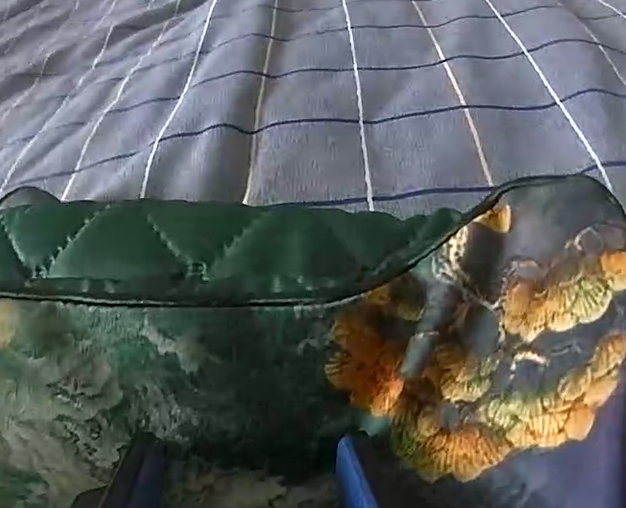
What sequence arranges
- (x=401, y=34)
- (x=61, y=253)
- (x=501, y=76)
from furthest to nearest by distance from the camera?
(x=401, y=34) → (x=501, y=76) → (x=61, y=253)

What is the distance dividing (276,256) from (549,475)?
0.264ft

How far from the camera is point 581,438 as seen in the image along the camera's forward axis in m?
0.09

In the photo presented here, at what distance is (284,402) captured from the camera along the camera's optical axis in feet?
0.37

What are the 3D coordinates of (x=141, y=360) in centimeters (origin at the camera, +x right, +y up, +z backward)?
(-3.9, -2.4, -11.3)

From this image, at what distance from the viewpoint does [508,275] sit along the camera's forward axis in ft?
0.37

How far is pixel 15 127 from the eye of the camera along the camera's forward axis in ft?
1.00

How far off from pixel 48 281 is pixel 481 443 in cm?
11.1

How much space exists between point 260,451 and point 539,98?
0.671 ft

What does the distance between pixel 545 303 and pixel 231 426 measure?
77 millimetres

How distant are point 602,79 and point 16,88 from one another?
1.327ft

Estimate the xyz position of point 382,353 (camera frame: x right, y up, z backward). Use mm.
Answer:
(16, -22, -115)

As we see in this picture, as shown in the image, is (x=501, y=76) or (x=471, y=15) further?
(x=471, y=15)

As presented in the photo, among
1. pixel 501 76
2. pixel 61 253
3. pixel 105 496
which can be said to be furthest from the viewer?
pixel 501 76

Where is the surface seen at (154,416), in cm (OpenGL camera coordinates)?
(-3.7, -3.8, -11.2)

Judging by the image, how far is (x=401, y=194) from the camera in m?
0.20

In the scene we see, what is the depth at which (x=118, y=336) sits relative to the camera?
11.3 centimetres

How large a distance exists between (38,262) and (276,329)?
0.07 meters

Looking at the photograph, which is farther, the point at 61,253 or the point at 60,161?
the point at 60,161

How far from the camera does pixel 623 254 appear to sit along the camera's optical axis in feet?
0.33

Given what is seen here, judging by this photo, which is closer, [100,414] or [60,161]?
[100,414]

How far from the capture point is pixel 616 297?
99mm

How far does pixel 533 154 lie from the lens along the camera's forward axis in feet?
0.65
